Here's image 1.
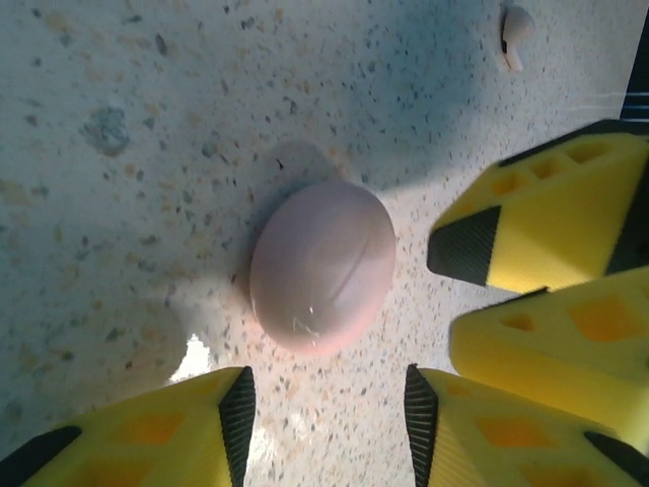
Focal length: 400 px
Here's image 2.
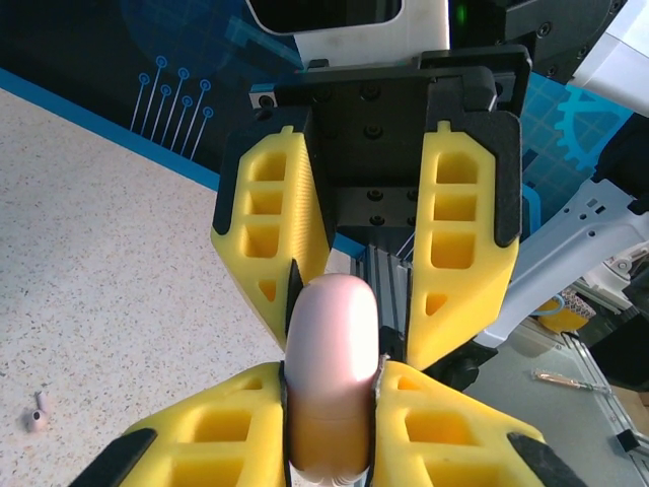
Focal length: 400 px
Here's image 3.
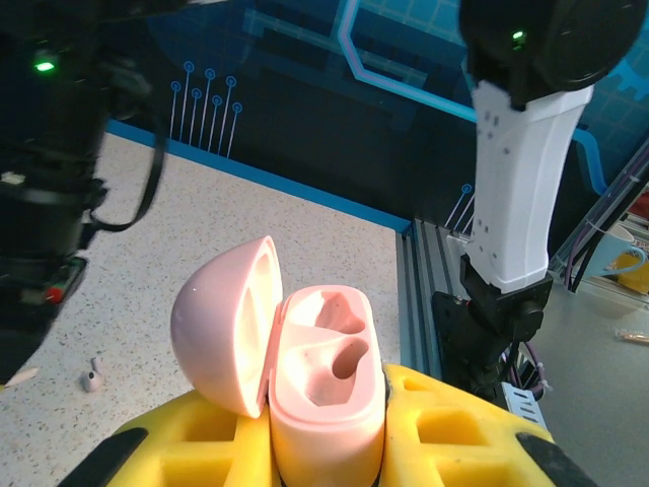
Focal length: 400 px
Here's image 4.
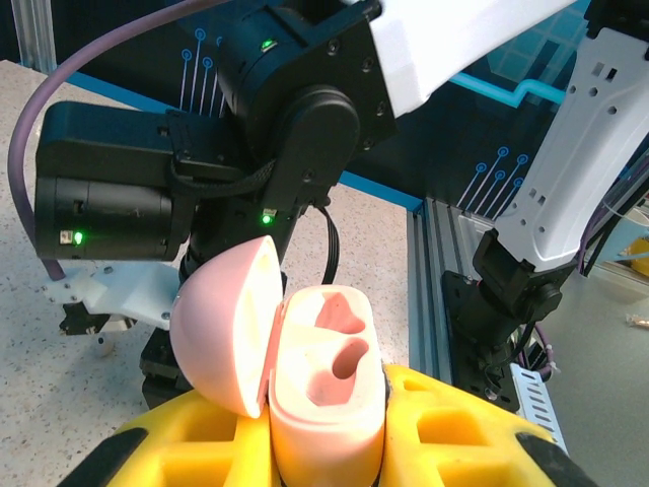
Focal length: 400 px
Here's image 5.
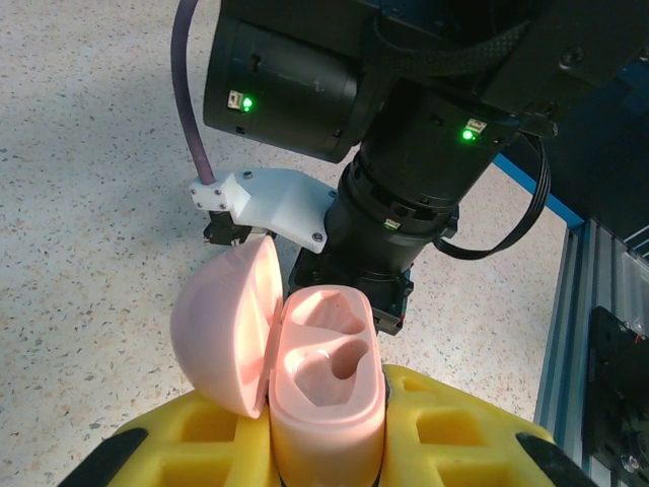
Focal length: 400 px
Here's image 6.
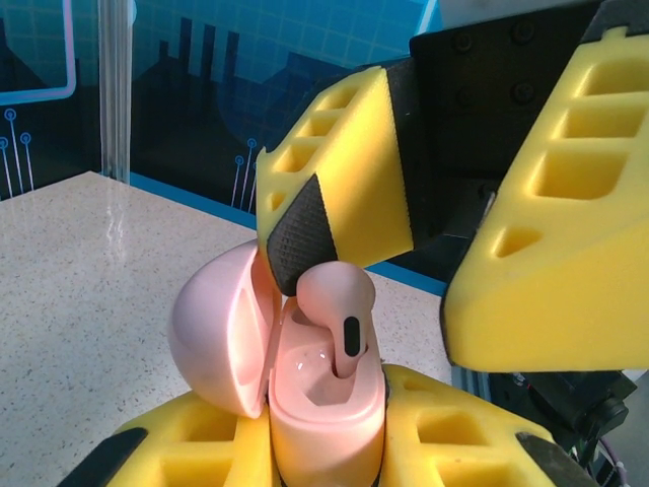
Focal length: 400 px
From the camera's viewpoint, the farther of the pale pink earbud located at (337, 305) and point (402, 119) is point (402, 119).
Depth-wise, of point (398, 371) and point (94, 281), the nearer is point (398, 371).
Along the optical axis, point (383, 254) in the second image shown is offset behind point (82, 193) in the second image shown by 10.4 inches.
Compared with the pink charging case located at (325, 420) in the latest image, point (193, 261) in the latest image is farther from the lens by 20.6 inches.
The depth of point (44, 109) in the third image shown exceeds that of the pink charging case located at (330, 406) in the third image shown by 4.5 inches.
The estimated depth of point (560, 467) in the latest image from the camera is 2.1 inches.
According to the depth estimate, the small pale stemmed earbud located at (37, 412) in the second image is 11.8 inches from the camera.
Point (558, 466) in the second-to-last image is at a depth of 2.1 inches.
